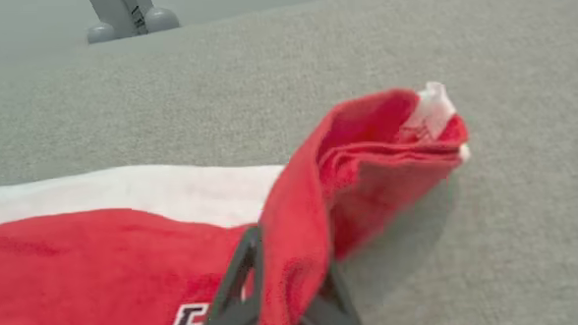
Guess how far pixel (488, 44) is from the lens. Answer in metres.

About 0.241 metres

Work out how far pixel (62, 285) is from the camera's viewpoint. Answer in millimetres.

About 160 millimetres

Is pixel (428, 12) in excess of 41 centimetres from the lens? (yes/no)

No

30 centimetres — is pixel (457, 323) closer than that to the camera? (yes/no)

Yes

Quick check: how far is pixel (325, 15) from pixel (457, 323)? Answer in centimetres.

About 20.7 centimetres

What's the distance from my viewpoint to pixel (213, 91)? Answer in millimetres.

About 253 millimetres

